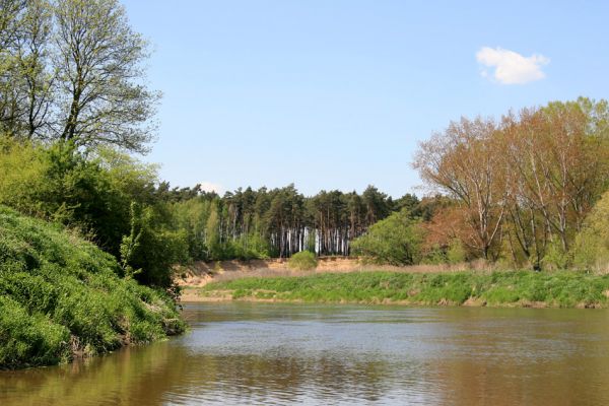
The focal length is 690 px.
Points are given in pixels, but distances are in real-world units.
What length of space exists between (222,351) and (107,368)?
4.88 m

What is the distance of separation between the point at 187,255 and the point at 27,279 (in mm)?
15574

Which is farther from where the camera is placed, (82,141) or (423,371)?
(82,141)

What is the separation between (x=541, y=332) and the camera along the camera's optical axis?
1047 inches

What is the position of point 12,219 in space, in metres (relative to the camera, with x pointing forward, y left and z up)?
(21.28, 8.99, -0.52)

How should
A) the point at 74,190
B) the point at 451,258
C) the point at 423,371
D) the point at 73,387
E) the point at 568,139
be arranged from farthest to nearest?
the point at 451,258
the point at 568,139
the point at 74,190
the point at 423,371
the point at 73,387

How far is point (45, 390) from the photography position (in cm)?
1280

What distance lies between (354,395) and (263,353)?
23.9 feet

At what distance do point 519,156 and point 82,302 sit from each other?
160 feet

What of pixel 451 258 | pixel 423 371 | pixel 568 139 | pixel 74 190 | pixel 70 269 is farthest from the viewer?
pixel 451 258

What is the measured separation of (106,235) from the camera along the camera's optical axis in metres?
29.8

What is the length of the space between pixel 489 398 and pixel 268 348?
9822 millimetres

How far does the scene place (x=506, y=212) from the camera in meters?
63.9

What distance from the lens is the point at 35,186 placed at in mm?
27344

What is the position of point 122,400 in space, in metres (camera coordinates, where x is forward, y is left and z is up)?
(12.08, 3.19, -3.45)

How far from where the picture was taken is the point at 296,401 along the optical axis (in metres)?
12.2

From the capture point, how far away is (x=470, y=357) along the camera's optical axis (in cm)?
1875

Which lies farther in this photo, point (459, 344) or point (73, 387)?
point (459, 344)

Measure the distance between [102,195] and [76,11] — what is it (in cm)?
1337

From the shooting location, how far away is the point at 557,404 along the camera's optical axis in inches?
467

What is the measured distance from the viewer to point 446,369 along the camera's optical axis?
53.7 feet

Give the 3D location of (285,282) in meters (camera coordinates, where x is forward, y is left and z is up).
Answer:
(67.31, 1.83, -7.77)

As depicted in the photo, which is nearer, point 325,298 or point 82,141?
point 82,141
